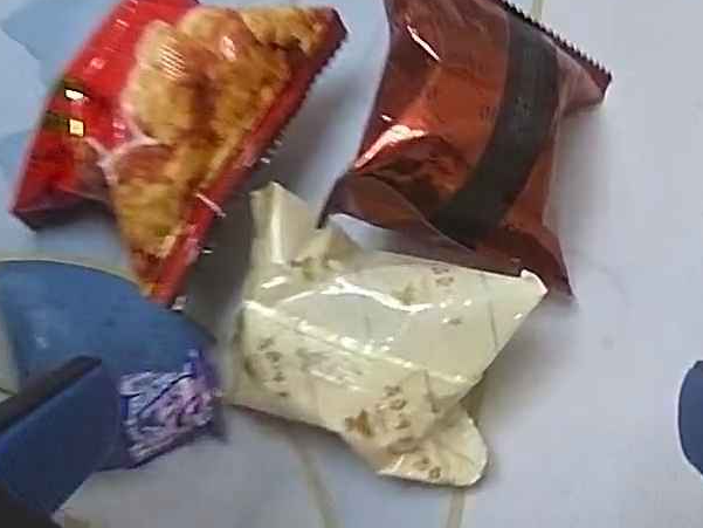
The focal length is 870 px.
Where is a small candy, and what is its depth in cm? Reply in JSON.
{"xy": [371, 347], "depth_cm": 21.4}
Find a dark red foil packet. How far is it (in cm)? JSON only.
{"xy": [475, 98], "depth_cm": 22.4}
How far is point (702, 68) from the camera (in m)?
0.29
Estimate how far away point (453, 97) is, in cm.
22.3
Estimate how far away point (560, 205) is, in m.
0.27
